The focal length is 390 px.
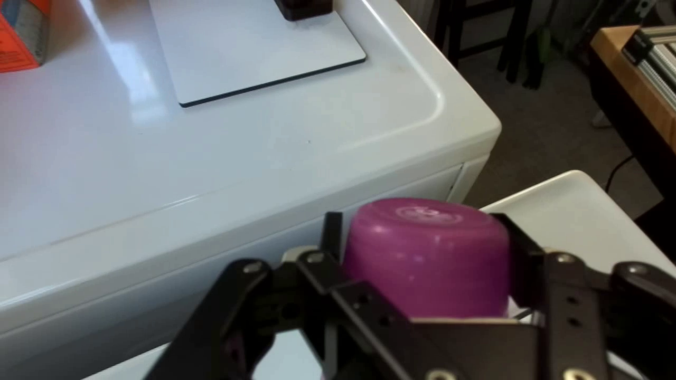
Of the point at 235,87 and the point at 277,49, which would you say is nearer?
the point at 235,87

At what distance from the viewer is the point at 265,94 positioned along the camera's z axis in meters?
0.389

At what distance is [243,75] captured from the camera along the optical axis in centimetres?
39.5

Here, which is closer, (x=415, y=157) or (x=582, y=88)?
(x=415, y=157)

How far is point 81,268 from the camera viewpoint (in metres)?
0.286

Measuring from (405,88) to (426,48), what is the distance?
0.235ft

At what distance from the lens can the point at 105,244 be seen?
0.297 m

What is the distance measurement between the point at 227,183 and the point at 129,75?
0.176 meters

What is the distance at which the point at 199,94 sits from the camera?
0.379 meters

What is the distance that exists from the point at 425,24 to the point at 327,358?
1.511 metres

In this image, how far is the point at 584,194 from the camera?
342mm

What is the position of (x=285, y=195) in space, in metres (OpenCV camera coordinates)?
(-0.046, 0.003, 0.326)

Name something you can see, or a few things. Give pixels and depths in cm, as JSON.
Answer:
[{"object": "white board", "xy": [259, 57], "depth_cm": 41.1}]

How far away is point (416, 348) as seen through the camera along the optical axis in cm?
7.6

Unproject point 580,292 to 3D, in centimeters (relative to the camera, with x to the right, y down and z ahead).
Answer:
(6.0, 2.5, 9.8)

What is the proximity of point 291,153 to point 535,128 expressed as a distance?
4.961 ft

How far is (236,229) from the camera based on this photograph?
12.30 inches

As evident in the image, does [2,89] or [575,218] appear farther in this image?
[2,89]
